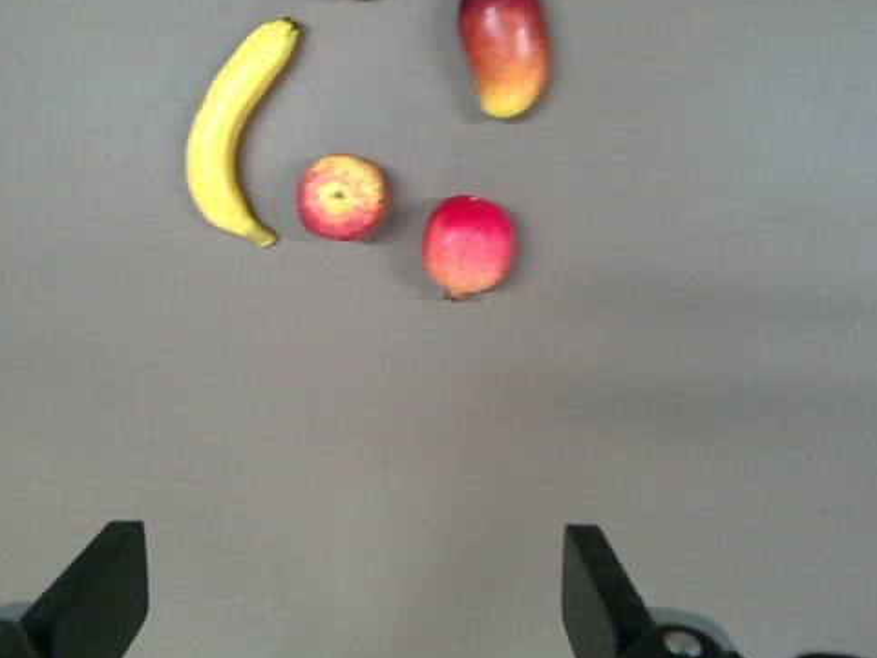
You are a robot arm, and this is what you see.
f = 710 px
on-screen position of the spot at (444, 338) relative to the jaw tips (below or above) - above
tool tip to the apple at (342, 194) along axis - 41 cm
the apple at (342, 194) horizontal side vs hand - left
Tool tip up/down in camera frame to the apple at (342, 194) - up
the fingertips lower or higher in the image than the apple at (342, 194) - lower
